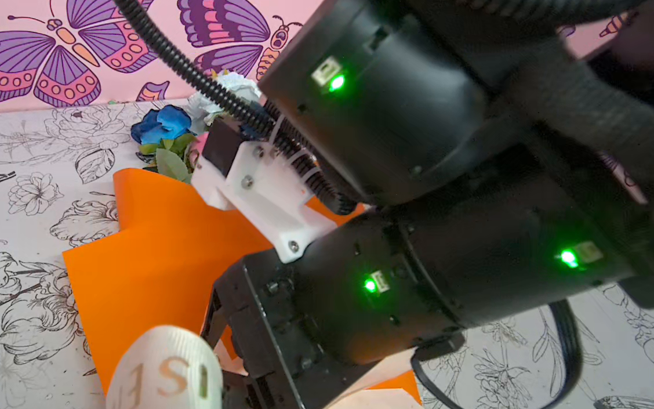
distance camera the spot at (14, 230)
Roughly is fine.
319 mm

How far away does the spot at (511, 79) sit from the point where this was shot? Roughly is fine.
115 mm

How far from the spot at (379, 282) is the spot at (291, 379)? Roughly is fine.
50 mm

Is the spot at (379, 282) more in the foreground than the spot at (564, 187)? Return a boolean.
false

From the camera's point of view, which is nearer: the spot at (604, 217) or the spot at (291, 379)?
the spot at (604, 217)

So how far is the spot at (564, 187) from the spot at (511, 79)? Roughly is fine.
34 mm

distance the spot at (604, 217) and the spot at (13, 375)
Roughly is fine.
340 mm

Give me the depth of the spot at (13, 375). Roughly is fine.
242 mm

